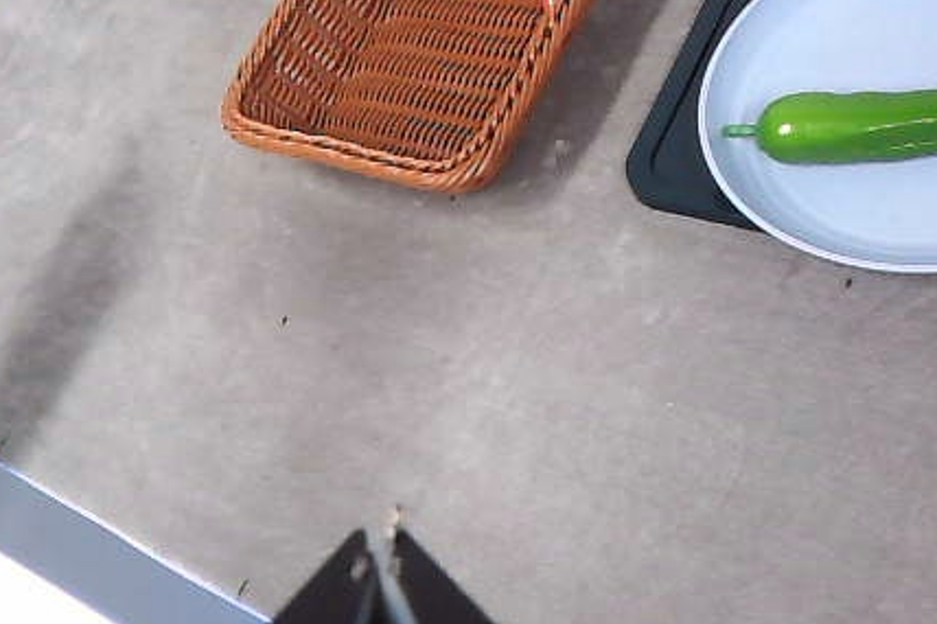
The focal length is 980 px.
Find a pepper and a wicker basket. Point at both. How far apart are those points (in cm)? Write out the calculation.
Pepper: pixel (815, 125), depth ≈ 44.0 cm
Wicker basket: pixel (401, 60), depth ≈ 60.5 cm
Offset in the image plane ≈ 19.7 cm
Depth offset = 60.5 − 44.0 = 16.5 cm
Straight-line distance = √(offset in the image plane² + depth offset²) = √(19.7² + 16.5²) = 25.7 cm
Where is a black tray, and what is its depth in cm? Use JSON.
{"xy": [671, 176], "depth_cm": 49.8}
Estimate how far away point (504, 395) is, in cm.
49.4
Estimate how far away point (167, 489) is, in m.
0.565
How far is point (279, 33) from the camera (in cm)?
58.5
